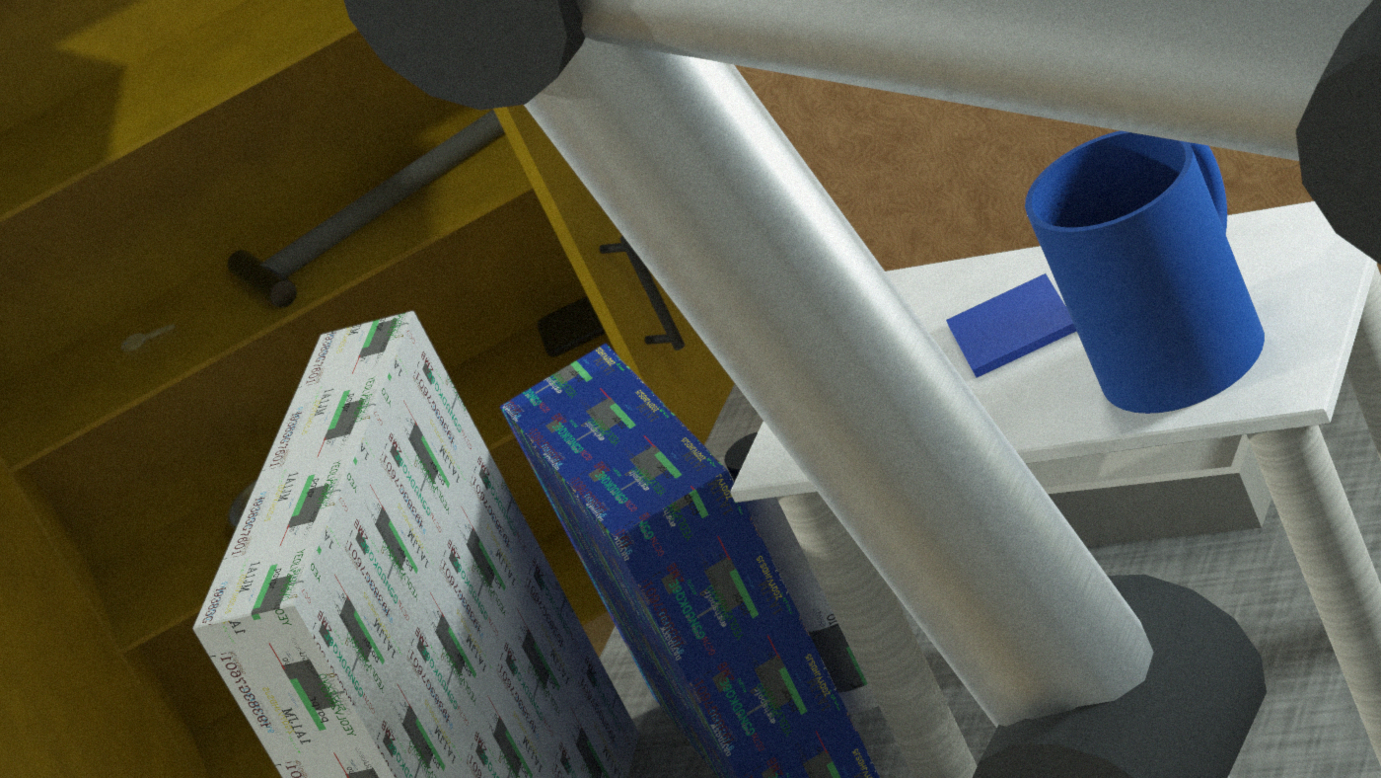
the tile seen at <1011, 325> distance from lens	1.72 m
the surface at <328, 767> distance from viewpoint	1.73 m
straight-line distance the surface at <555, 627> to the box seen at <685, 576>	0.15 m
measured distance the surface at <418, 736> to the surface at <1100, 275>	0.40 m
